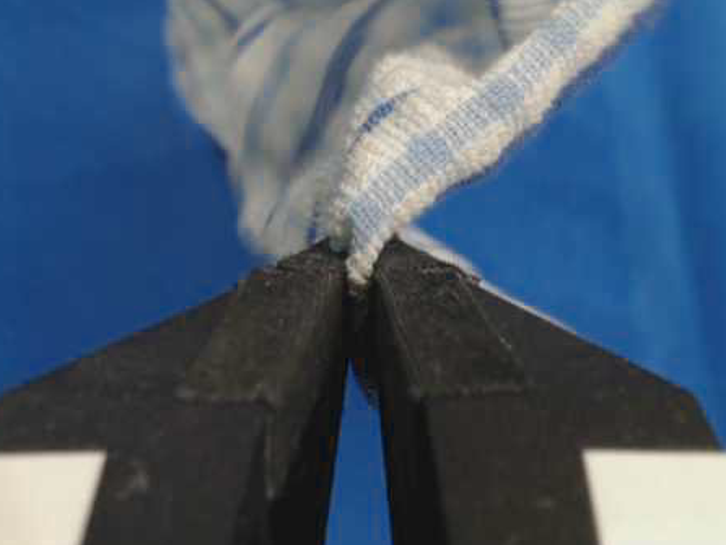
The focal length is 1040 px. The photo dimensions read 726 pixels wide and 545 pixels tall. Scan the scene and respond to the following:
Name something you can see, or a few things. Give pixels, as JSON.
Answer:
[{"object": "towel", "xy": [498, 114]}]

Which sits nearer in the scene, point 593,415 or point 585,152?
point 593,415

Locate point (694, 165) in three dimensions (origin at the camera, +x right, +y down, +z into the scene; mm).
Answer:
(119, -39, 371)

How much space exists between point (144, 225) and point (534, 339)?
285 mm

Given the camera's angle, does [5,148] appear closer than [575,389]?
No

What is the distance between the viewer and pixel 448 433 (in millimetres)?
90

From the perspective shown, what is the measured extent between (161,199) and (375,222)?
0.832ft

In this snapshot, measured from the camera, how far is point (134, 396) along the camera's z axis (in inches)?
3.69

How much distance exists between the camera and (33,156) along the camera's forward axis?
1.260 feet

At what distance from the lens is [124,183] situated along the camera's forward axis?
14.91 inches

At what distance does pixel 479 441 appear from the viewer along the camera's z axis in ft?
0.292

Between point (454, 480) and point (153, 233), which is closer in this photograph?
point (454, 480)

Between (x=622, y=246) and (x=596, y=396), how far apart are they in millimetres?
284

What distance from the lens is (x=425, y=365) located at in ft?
0.335

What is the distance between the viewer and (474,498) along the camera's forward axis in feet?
0.268

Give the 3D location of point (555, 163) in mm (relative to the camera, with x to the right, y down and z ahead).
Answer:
(70, -40, 375)

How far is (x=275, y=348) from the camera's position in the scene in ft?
0.356

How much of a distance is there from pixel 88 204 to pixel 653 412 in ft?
1.041
